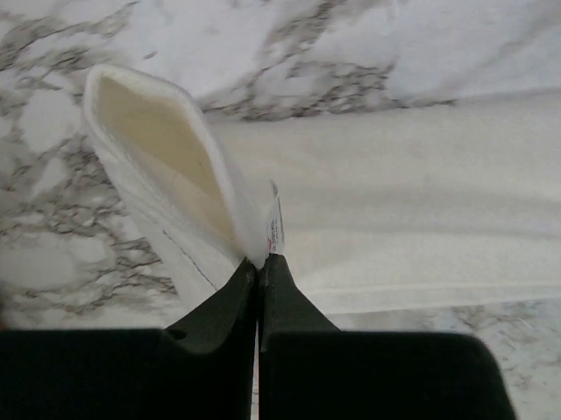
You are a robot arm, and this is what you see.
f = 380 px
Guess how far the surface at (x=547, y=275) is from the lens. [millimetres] ~283 millimetres.
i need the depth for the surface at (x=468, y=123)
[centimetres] ~25.7 centimetres.
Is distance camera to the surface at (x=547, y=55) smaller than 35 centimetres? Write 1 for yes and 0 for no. 1
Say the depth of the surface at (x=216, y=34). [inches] ~10.0 inches.
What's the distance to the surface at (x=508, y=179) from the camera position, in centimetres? ~26.5 centimetres.
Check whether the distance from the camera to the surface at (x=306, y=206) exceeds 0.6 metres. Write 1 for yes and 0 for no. 0
